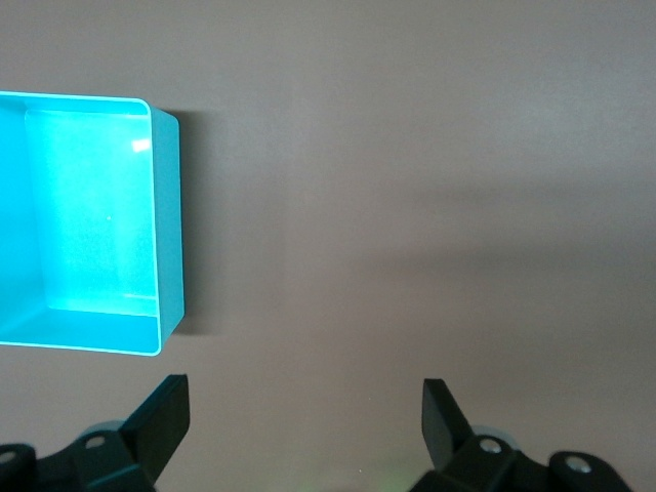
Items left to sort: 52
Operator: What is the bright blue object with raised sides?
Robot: It is an empty plastic bin.
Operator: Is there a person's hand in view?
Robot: No, there isn't.
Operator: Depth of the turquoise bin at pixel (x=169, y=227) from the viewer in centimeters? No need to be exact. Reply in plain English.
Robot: I'd say 53 centimetres.
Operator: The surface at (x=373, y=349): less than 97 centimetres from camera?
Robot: Yes
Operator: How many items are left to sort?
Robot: There are 52 items left to sort.
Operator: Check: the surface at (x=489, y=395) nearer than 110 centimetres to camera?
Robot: Yes
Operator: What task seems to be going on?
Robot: Unclear, possibly moving things to or from a bin
